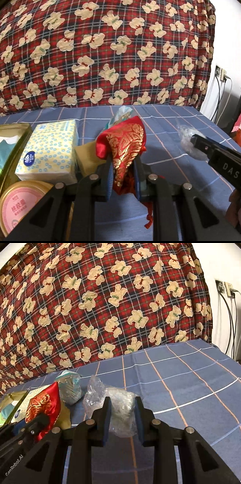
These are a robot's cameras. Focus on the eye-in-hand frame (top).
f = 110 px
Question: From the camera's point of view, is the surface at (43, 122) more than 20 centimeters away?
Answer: Yep.

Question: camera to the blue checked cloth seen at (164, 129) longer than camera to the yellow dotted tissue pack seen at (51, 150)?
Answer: Yep.

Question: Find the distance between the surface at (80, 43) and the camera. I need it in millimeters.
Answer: Approximately 284 millimeters.

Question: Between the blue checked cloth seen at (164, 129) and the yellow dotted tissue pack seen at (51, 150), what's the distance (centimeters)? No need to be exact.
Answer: Approximately 28 centimeters.

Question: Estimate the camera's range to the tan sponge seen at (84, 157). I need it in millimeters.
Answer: Approximately 146 millimeters.

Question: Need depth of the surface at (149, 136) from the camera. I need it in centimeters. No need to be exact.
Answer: Approximately 28 centimeters.

